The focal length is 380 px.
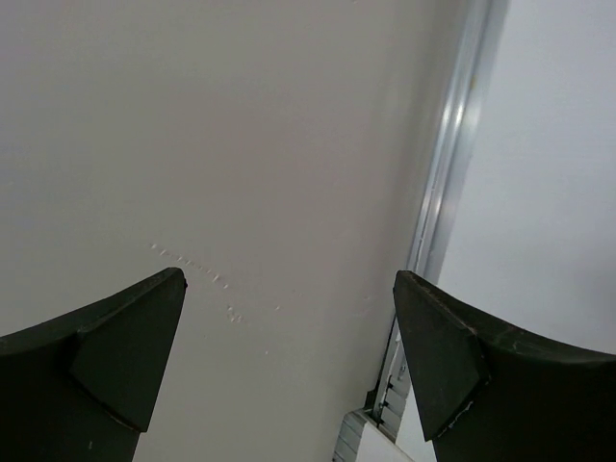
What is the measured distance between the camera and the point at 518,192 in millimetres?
404

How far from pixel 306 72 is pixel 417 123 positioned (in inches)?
7.58

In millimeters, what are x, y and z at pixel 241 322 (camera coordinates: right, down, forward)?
(-68, 101, 432)

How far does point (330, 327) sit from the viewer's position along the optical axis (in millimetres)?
520

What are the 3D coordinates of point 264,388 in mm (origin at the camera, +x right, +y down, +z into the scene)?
(-46, 195, 478)

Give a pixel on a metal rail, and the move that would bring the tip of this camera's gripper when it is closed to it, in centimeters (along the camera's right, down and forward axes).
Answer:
(438, 202), offset (19.0, -6.0, 35.5)

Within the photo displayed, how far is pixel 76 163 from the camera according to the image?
30.2cm

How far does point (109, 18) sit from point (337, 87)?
0.234 m

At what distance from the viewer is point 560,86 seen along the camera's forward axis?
37.4cm

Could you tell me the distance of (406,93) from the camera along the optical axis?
0.490m

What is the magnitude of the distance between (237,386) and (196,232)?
0.665ft

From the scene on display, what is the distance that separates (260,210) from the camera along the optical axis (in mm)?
409

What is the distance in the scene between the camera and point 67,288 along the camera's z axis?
0.320 meters

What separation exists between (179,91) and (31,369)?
310 millimetres

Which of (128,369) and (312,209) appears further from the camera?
(312,209)

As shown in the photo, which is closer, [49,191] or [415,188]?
[49,191]

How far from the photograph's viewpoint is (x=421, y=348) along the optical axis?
0.116 metres

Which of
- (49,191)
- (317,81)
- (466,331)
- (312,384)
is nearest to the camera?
(466,331)
